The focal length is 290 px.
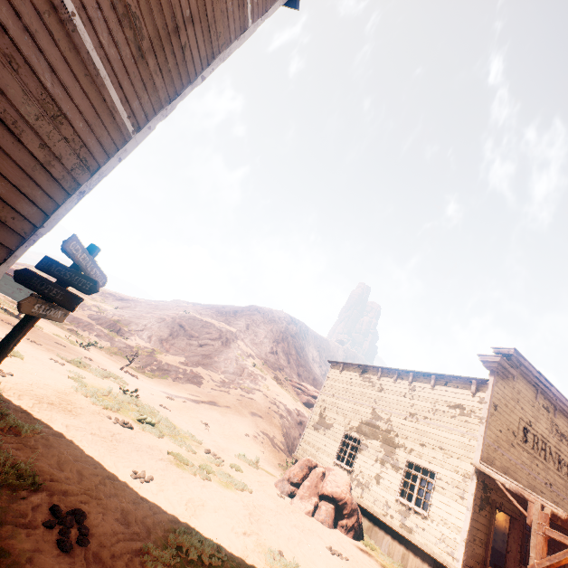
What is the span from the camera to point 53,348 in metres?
15.4

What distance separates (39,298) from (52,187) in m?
1.73

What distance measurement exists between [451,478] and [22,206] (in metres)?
14.1

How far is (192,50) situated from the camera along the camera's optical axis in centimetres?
524

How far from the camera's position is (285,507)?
986cm

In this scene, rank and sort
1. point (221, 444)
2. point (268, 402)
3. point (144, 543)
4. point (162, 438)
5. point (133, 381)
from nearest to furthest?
1. point (144, 543)
2. point (162, 438)
3. point (221, 444)
4. point (133, 381)
5. point (268, 402)

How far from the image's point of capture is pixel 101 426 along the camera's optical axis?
793 cm

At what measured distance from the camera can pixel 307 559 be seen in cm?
671

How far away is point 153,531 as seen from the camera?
4.57 m

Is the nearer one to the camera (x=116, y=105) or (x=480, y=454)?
(x=116, y=105)

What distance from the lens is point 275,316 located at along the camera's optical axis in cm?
6533

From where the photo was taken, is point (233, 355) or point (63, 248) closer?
point (63, 248)

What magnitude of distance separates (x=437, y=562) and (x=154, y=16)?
15.8 metres

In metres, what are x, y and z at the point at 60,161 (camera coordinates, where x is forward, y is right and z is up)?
(3.98, -3.07, 1.68)

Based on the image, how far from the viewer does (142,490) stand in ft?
18.8

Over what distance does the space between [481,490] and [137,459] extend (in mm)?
11112

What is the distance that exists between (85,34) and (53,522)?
5.95 meters

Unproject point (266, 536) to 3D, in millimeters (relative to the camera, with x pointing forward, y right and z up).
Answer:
(6734, -411, -5882)

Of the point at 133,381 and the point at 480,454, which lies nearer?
the point at 480,454

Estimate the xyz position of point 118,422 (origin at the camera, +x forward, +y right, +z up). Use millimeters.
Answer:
(8999, -5121, -4319)

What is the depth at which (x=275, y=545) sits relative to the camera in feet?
21.3

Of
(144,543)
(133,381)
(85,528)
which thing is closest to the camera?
(85,528)

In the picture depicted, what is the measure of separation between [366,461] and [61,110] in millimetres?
15870
